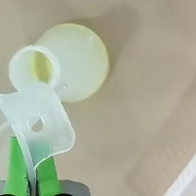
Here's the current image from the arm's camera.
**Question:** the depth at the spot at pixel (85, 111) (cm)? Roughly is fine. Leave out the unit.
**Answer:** 49

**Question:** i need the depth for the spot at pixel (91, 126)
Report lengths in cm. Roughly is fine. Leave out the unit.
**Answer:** 49

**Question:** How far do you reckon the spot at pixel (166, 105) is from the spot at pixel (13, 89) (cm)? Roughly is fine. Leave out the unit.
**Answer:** 22

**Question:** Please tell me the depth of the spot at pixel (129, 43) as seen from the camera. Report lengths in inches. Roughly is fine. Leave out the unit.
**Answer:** 18

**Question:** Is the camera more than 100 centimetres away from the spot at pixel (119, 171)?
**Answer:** no

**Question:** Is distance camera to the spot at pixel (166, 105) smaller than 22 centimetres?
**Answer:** no

